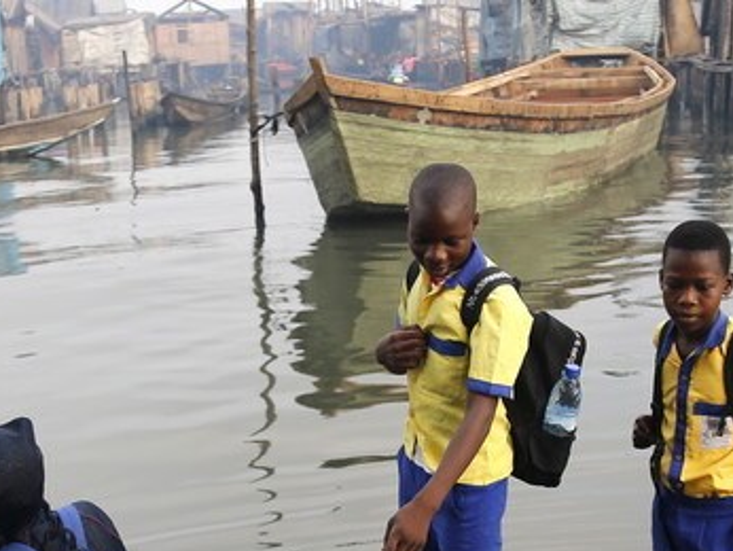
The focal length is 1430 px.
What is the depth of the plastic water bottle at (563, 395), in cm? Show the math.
Edges: (574, 362), (558, 436)
True size ~ 19.6 cm
Size in pixels = sqrt((574 - 558)**2 + (436 - 362)**2) = 76 px
Depth = focal length * true size / size in pixels = 1430 * 19.6 / 76 = 368.8 cm
